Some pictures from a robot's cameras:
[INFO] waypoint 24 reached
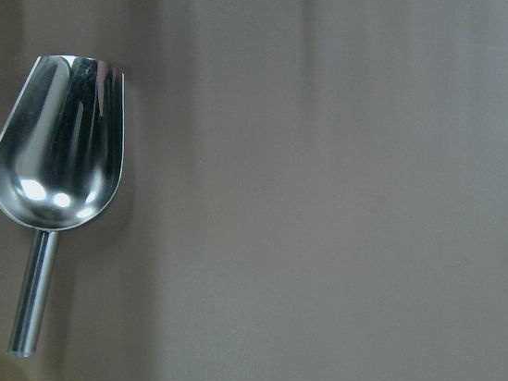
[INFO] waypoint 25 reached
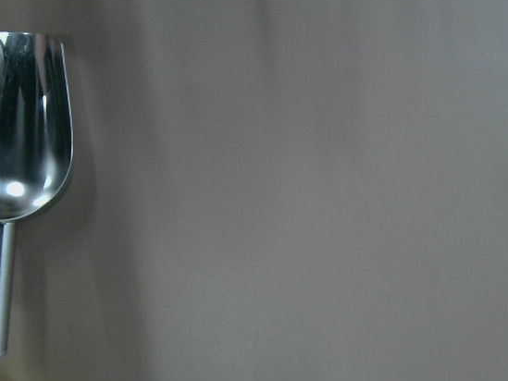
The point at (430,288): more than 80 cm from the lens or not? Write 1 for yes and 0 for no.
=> 0
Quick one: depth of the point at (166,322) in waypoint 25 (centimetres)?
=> Approx. 36.2 cm.
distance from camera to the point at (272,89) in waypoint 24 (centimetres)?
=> Approx. 37.7 cm.
